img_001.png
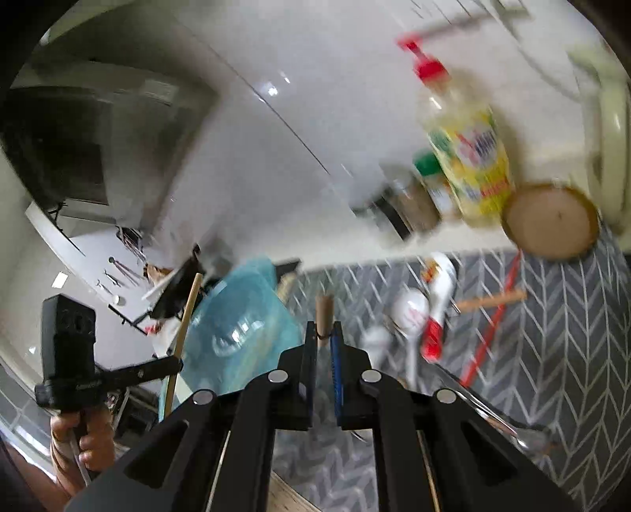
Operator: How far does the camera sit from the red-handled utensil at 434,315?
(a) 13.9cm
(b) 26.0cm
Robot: (b)
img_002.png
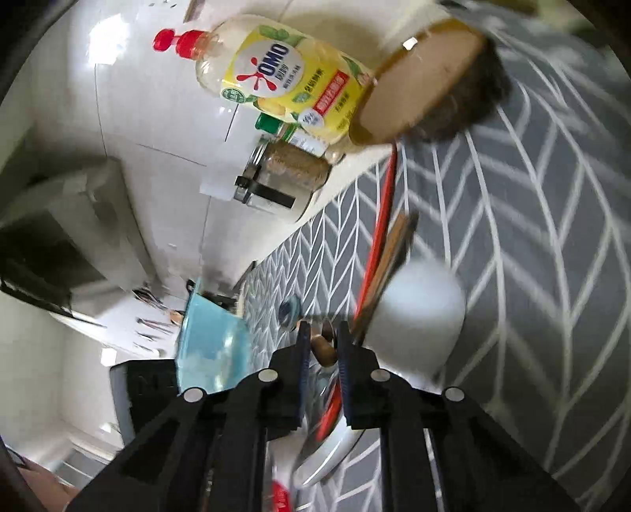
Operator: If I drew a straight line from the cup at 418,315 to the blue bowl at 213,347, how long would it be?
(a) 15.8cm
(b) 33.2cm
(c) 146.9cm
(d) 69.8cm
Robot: (b)
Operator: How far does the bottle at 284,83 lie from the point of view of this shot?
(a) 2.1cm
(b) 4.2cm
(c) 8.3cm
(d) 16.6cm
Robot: (d)
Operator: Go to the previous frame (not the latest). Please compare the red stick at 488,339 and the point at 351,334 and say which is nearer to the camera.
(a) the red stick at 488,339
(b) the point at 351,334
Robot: (a)
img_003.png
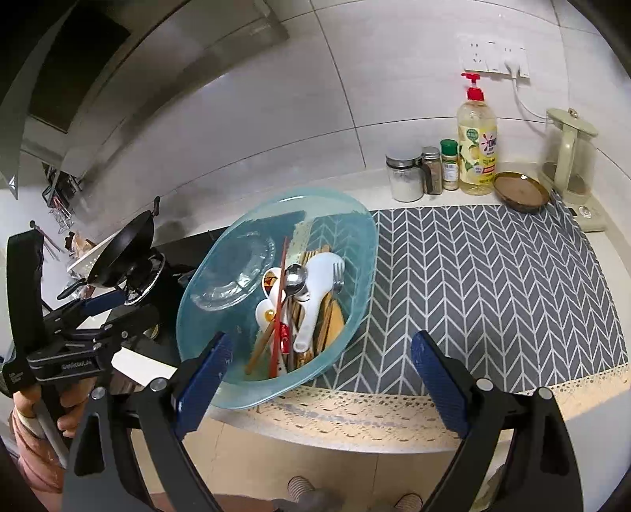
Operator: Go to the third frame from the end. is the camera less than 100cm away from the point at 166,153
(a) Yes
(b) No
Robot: (a)
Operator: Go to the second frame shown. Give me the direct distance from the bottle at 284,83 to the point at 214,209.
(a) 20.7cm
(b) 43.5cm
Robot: (b)
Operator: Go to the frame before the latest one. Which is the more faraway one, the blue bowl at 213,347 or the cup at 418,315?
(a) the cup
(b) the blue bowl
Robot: (b)
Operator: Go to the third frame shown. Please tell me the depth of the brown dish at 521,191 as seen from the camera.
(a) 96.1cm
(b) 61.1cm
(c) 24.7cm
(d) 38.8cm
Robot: (d)
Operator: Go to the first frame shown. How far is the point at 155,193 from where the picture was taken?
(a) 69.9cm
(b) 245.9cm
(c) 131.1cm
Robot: (a)
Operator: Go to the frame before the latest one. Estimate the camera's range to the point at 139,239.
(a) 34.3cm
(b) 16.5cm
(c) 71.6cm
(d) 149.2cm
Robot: (c)
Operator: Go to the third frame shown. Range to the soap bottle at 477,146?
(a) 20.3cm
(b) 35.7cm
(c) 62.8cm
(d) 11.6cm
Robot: (b)
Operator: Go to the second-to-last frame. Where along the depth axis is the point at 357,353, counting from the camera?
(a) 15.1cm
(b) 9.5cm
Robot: (b)
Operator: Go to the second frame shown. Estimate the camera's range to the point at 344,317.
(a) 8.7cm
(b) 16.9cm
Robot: (b)
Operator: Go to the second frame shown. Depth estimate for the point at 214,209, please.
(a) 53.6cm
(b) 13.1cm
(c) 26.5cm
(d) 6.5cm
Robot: (a)
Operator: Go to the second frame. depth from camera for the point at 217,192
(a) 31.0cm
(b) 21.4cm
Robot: (a)
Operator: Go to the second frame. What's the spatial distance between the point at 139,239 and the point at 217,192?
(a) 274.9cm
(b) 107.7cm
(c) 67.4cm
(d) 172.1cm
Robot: (c)
